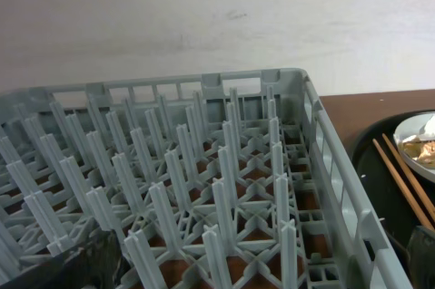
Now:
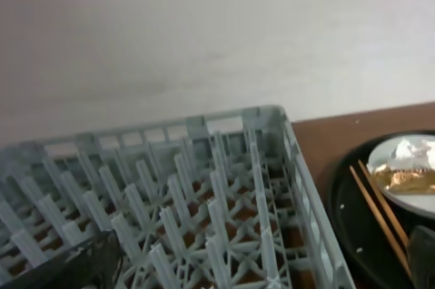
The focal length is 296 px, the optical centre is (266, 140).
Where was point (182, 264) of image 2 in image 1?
[185, 216]
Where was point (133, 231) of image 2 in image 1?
[137, 182]
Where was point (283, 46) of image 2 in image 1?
[310, 11]
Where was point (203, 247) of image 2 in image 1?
[209, 201]
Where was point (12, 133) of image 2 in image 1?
[25, 84]
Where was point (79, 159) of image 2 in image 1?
[88, 110]
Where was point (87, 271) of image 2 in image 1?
on the gripper
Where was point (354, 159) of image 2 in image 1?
[378, 133]
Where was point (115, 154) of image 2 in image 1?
[126, 107]
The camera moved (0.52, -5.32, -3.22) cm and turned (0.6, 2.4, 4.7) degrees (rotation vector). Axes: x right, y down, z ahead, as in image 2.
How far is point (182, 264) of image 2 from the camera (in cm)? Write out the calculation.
In image 1: (185, 216)
Lens distortion: small
Without the rotation = (185, 216) rotated by (-0.6, -2.4, -4.7) degrees = (178, 227)
Parallax in y = 227 - 264 = -37 px
Pixels from centre = 227 - 140 = 87 px
Depth = (focal length * move down - pixels from centre * move ahead) / parallax = (296 * (-5.32) - 87 * (-3.22)) / (-37) = (-1574.72 - (-280.14)) / (-37) = -1294.58 / (-37) = 35.0 cm
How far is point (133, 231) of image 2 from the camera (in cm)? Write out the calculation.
In image 1: (137, 182)
Lens distortion: small
Without the rotation = (137, 182) rotated by (-0.6, -2.4, -4.7) degrees = (126, 197)
Parallax in y = 197 - 231 = -34 px
Pixels from centre = 197 - 140 = 57 px
Depth = (focal length * move down - pixels from centre * move ahead) / parallax = (296 * (-5.32) - 57 * (-3.22)) / (-34) = (-1574.72 - (-183.54)) / (-34) = -1391.18 / (-34) = 40.9 cm
